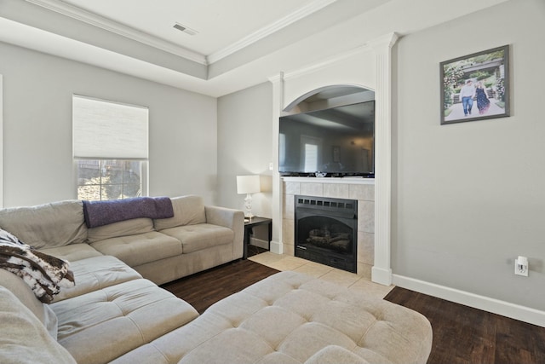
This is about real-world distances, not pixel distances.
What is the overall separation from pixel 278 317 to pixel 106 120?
352 centimetres

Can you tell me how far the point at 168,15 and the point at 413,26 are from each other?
2466 mm

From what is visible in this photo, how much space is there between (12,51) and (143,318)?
3371mm

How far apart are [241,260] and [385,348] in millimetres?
2542

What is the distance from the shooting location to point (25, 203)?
2.96 metres

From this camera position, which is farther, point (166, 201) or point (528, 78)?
point (166, 201)

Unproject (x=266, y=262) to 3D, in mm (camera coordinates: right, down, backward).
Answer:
(-82, 1032, -3408)

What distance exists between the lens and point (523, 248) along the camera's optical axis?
207 centimetres

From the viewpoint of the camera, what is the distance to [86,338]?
1.16 m

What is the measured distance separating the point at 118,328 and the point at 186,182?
11.0ft

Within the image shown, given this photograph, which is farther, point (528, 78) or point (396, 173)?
point (396, 173)

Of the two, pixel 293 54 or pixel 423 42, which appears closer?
pixel 423 42

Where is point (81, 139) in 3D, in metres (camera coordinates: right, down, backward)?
(-2.43, -0.54, -3.35)

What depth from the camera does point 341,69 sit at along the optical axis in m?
3.11

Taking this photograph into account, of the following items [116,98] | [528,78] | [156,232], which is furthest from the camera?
[116,98]

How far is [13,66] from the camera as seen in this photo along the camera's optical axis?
286cm

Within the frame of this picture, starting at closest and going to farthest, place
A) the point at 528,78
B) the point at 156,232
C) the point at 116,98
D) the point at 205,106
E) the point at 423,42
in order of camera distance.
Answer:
1. the point at 528,78
2. the point at 423,42
3. the point at 156,232
4. the point at 116,98
5. the point at 205,106

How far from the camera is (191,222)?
11.4 ft

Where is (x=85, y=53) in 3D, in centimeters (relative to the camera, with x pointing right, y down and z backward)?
(-215, -148, -304)

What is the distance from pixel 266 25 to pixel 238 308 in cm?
291

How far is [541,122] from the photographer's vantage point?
2.00 meters

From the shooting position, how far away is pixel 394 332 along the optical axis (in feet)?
3.91

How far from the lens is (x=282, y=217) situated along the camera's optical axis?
3.76 m
